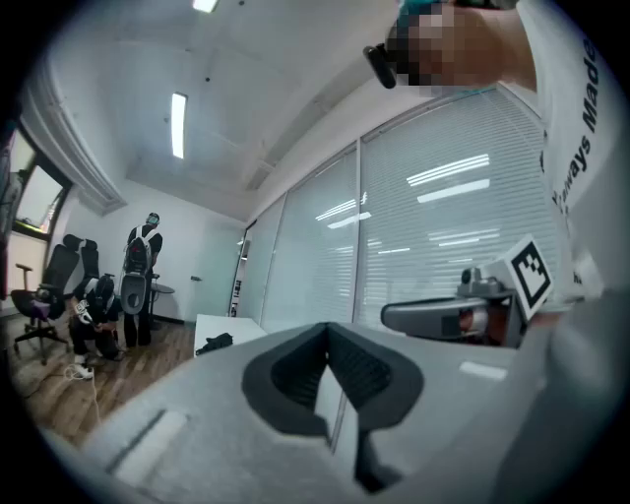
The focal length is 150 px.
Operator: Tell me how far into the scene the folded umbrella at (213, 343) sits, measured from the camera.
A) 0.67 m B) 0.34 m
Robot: A
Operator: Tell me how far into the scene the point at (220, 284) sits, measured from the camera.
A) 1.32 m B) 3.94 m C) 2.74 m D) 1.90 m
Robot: C
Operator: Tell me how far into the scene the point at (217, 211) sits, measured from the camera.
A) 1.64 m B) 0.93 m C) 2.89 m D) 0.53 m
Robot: C
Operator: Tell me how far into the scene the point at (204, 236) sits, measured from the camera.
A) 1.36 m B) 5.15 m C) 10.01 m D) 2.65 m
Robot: D
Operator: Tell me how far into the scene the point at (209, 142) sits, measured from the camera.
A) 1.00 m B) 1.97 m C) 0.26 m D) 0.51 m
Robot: B
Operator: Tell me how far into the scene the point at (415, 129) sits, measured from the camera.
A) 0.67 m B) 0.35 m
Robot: A
